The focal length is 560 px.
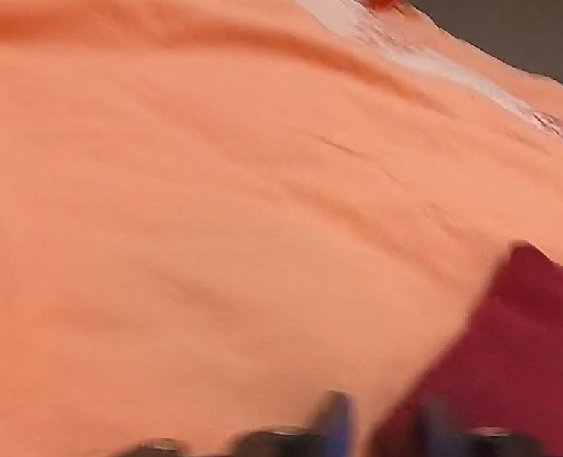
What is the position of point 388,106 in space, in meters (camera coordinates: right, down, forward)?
(0.058, -0.069, 0.300)

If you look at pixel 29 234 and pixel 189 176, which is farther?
pixel 189 176

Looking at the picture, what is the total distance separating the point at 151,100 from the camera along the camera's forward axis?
0.794ft

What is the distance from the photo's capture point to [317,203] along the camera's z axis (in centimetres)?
22.4

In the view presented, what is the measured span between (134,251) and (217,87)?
0.128 metres

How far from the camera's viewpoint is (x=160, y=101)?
0.243m

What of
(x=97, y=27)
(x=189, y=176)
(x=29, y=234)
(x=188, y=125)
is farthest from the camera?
(x=97, y=27)

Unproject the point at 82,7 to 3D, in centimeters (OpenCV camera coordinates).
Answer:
(-11.2, -11.9, 27.1)

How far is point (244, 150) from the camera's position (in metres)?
0.234

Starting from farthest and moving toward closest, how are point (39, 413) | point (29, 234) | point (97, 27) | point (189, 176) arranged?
point (97, 27) > point (189, 176) > point (29, 234) > point (39, 413)

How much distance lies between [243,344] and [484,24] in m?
2.149

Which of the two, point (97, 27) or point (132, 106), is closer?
point (132, 106)

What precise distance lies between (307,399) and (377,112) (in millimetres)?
188

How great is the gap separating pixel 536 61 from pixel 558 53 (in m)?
0.096

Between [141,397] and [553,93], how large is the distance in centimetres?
102.8

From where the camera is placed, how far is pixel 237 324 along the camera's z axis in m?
0.155

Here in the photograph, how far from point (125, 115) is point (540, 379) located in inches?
7.43

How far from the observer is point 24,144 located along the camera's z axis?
0.603ft

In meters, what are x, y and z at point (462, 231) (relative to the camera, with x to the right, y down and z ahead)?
(0.080, 0.001, 0.238)

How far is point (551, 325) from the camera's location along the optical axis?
0.598 ft

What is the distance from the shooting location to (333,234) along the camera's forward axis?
21.3 cm

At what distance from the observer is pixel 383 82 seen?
0.323 meters

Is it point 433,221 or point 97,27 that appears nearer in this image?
point 433,221
